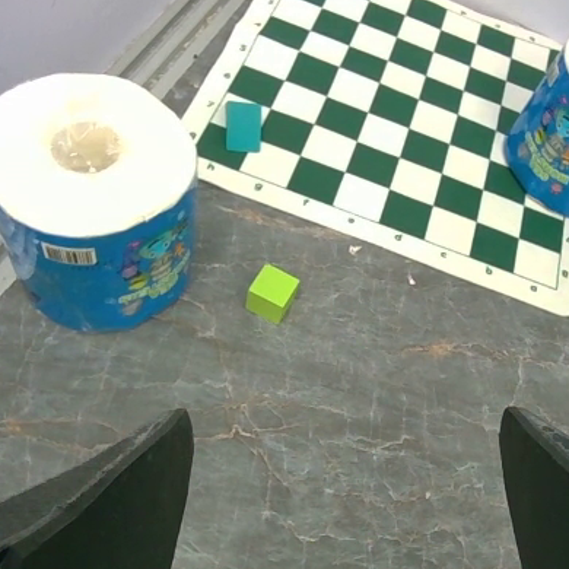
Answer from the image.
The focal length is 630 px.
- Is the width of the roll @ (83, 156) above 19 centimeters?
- No
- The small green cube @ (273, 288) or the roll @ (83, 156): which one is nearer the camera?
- The nearer to the camera, of the small green cube @ (273, 288) and the roll @ (83, 156), is the roll.
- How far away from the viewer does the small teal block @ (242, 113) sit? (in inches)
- Seen from the camera, the small teal block @ (242, 113) lies at a depth of 18.6 inches.
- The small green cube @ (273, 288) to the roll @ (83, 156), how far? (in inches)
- The small green cube @ (273, 288) and the roll @ (83, 156) sit about 5.3 inches from each other.
